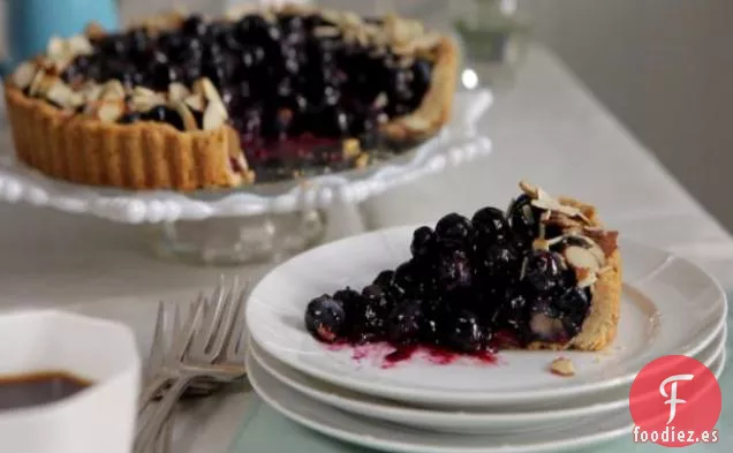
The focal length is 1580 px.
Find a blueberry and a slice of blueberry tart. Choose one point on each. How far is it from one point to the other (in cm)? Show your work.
Blueberry: pixel (325, 318), depth ≈ 57.8 cm
Slice of blueberry tart: pixel (491, 284), depth ≈ 58.7 cm
Difference in the image plane ≈ 6.2 cm
Depth difference = 58.7 - 57.8 = 0.9 cm
Total distance = √(difference in the image plane² + depth difference²) = √(6.2² + 0.9²) = 6.3 cm
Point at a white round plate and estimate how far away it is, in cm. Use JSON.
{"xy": [468, 383], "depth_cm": 54.9}
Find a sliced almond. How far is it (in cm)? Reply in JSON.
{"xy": [556, 206], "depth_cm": 60.3}
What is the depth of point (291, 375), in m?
0.556
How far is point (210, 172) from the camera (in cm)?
73.7
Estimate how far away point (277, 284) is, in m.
0.609
